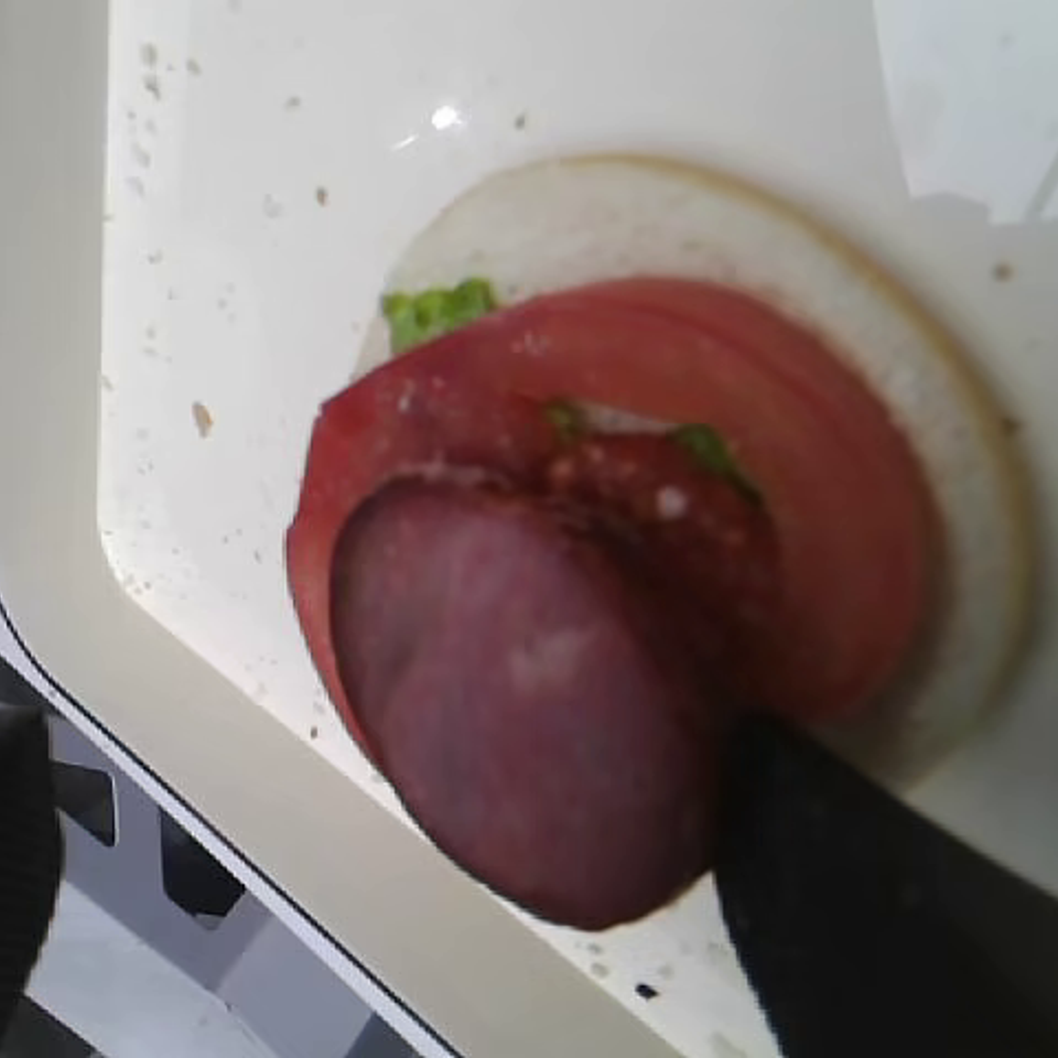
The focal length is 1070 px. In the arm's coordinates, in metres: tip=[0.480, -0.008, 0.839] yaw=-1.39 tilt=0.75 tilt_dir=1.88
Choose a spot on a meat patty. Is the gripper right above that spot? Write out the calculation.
Meat patty: at (527, 706)
Spot straight below the gripper: (444, 750)
Error right in the picture ≈ 0.010 m
Error up in the picture ≈ 0.010 m
Picture right, in the arm's axes = (cos(yaw), sin(yaw)) = (cos(-1.39), sin(-1.39)) = (0.180, -0.984)
Picture up, in the arm's axes = (-sin(yaw), cos(yaw)) = (0.984, 0.180)
Move = error right * picture right + error up * picture up = 0.010 * (0.180, -0.984) + 0.010 * (0.984, 0.180) = (0.012, -0.008) m
Target = tip + move = (0.480, -0.008) + (0.012, -0.008) = (0.492, -0.016) m
Length of the move = sqrt(0.012^2 + (-0.008)^2) = 0.014 m
Lined up (within 0.02 m)? 0.014 < 0.02, so yes
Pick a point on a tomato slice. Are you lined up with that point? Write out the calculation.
Tomato slice: at (847, 452)
Spot straight below the gripper: (444, 750)
Error right in the picture ≈ 0.028 m
Error up in the picture ≈ 0.039 m
Picture right, in the arm's axes = (cos(yaw), sin(yaw)) = (cos(-1.39), sin(-1.39)) = (0.180, -0.984)
Picture up, in the arm's axes = (-sin(yaw), cos(yaw)) = (0.984, 0.180)
Move = error right * picture right + error up * picture up = 0.028 * (0.180, -0.984) + 0.039 * (0.984, 0.180) = (0.043, -0.021) m
Target = tip + move = (0.480, -0.008) + (0.043, -0.021) = (0.523, -0.029) m
Length of the move = sqrt(0.043^2 + (-0.021)^2) = 0.048 m
Lined up (within 0.02 m)? 0.048 >= 0.02, so no
